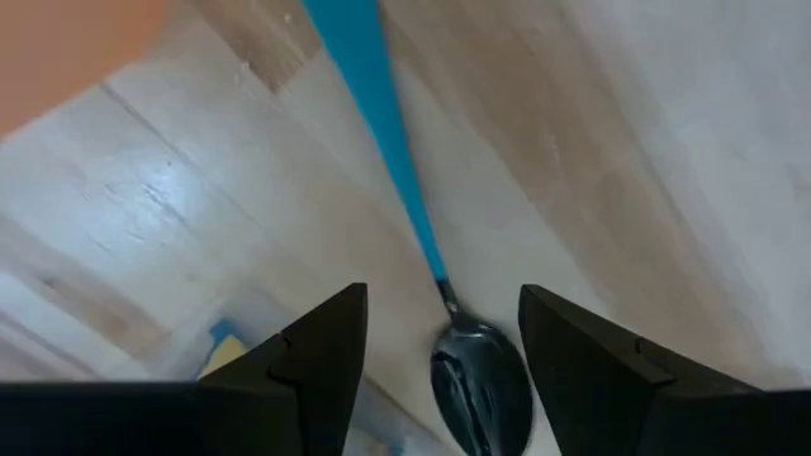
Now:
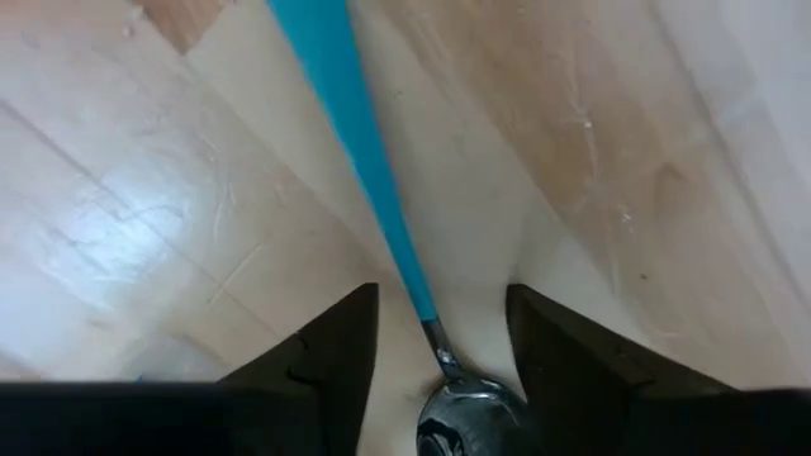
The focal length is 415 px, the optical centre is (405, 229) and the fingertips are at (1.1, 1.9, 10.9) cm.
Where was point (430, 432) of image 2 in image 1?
[441, 359]
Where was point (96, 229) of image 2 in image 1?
[200, 210]
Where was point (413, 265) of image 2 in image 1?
[431, 242]
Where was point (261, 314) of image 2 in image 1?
[316, 274]
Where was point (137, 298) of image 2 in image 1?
[224, 259]
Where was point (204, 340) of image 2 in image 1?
[271, 291]
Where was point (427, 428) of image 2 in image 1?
[439, 357]
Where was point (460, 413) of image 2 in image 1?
[462, 347]
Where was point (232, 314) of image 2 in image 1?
[295, 273]
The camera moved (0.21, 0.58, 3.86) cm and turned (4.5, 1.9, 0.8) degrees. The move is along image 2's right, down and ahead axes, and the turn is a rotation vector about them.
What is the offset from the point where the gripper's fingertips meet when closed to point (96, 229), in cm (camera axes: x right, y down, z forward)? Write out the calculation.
Same point in image 1: (200, 210)
Lens distortion: small
Corrected for the turn = (200, 210) rotated by (-4.5, -1.9, -0.8) degrees = (183, 246)
Parallax in x = 183 - 96 = 87 px
Pixels from centre = 183 - 405 = -222 px
Depth = (focal length * move right - pixels from centre * move ahead) / parallax = (415 * 0.21 - (-222) * 3.86) / 87 = (87.15 - (-856.92)) / 87 = 944.07 / 87 = 10.9 cm
Right of the camera = (x - centre x) * depth / focal length = (96 - 405) * 10.9 / 415 = -8.1 cm
Down from the camera = (y - centre y) * depth / focal length = (229 - 229) * 10.9 / 415 = 0.0 cm
From the fingertips = (right, down, depth) - fingertips = (-8.1, 0.0, 10.9) - (1.1, 1.9, 10.9) = (-9.2, -1.9, 0.0) cm
Would the fingertips close on that exact spot? no
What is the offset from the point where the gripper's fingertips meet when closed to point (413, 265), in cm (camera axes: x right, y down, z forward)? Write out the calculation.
Same point in image 1: (431, 242)
Lens distortion: small
Corrected for the turn = (431, 242) rotated by (-4.5, -1.9, -0.8) degrees = (418, 274)
Parallax in y = 274 - 265 = 9 px, too small to triangulate
Depth by eye ≈ 9.9 cm
Right of the camera = (x - centre x) * depth / focal length = (413 - 405) * 9.9 / 415 = 0.2 cm
Down from the camera = (y - centre y) * depth / focal length = (265 - 229) * 9.9 / 415 = 0.9 cm
From the fingertips = (right, down, depth) - fingertips = (0.2, 0.9, 9.9) - (1.1, 1.9, 10.9) = (-0.9, -1.0, -1.0) cm
Would the fingertips close on that exact spot? maybe
